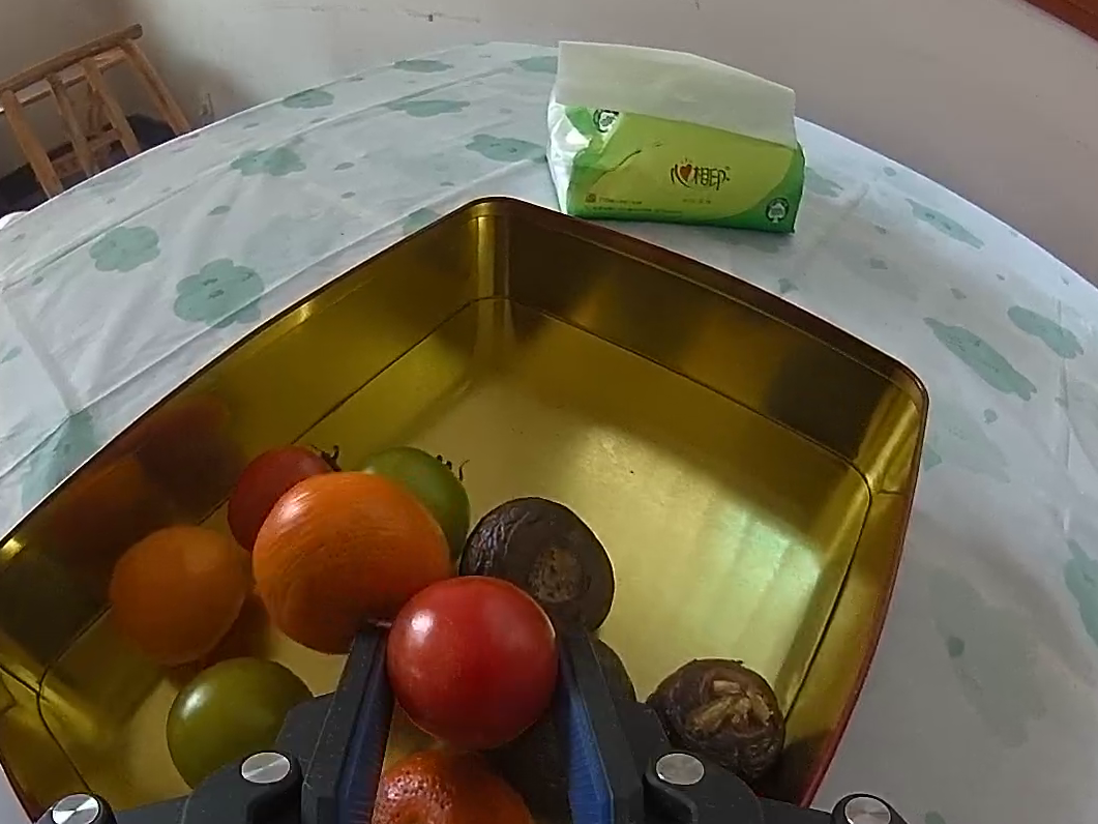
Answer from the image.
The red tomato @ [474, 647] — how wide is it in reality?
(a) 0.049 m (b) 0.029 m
(b)
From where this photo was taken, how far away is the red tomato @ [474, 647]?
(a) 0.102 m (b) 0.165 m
(a)
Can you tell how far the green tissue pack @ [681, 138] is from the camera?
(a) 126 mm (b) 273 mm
(b)
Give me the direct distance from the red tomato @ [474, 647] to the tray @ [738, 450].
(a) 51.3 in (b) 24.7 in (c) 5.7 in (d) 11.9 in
(c)
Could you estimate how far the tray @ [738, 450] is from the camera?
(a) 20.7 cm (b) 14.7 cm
(a)
